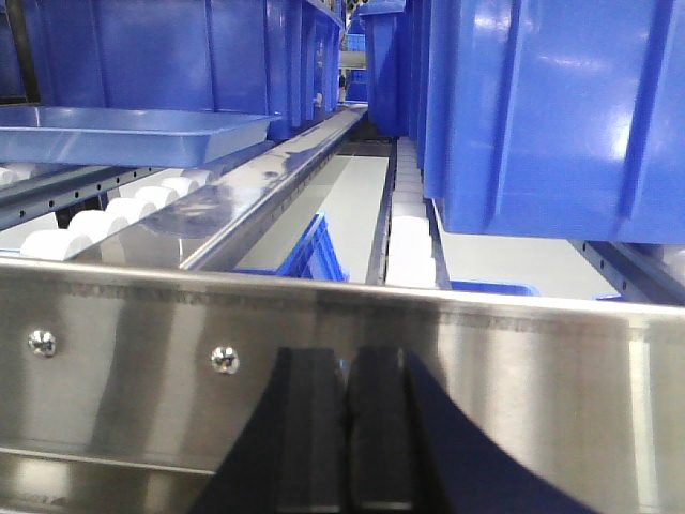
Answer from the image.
Between the spot at (104,485) and the spot at (647,407), the one closer to the camera is the spot at (647,407).
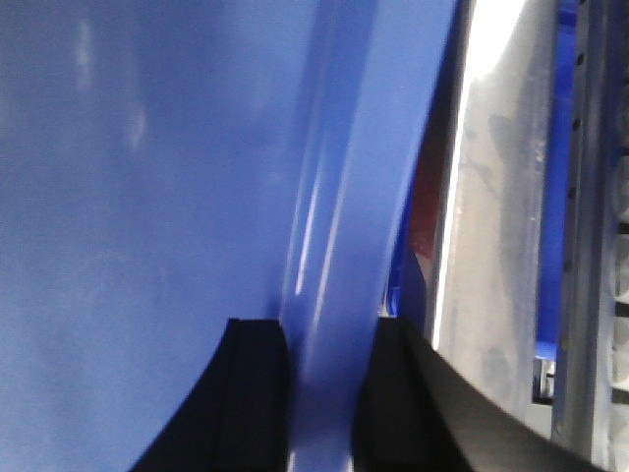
Between the tray wall at (147,196) and the steel rail at (490,247), the one closer to the camera is the tray wall.
